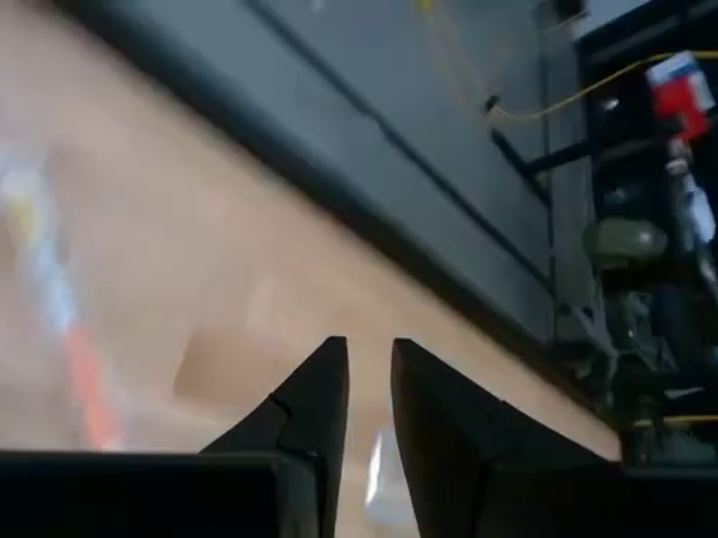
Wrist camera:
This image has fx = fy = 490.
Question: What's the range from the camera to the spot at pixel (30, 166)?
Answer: 19.7 centimeters

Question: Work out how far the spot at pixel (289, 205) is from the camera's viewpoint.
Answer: 30.9 centimeters

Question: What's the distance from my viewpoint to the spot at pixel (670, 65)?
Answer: 231.9 centimeters

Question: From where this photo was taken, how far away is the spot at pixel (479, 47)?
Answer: 303.4 centimeters

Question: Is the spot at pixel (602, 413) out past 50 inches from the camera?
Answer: Nope

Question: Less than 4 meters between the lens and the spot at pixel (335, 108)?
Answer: Yep

